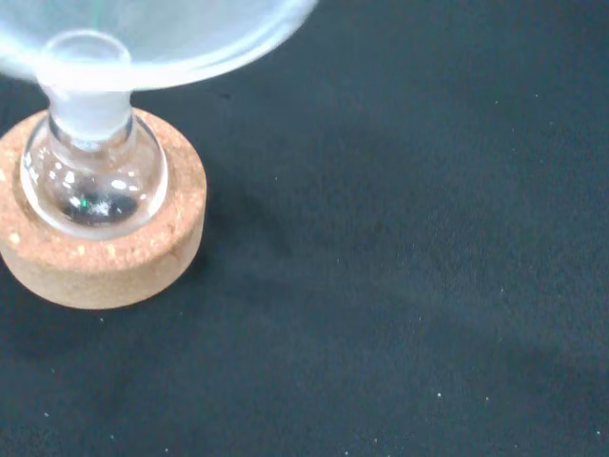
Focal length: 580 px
The camera is separated from the flask @ (93, 176) by 18.9 centimeters.
In the depth comparison of point (178, 287) and point (538, 210), the closer one is point (178, 287).
Of point (439, 362) and point (223, 126), the one sitting further away is point (223, 126).
Looking through the camera, point (23, 80) is about 26.5 centimeters away.
The camera's distance to point (304, 186) comes out to 27.3 centimeters.
In this image, the depth of point (315, 301) is roughly 24.0 centimeters.
